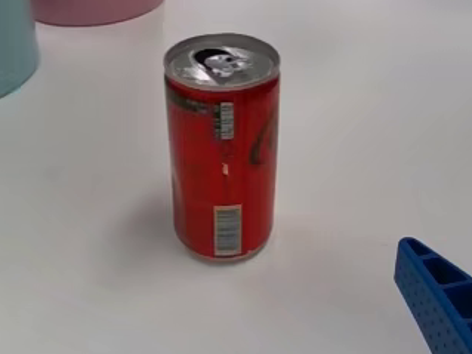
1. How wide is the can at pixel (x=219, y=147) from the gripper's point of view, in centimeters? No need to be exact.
5
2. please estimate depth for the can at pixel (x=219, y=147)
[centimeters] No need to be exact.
25
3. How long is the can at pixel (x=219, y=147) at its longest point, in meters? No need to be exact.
0.11
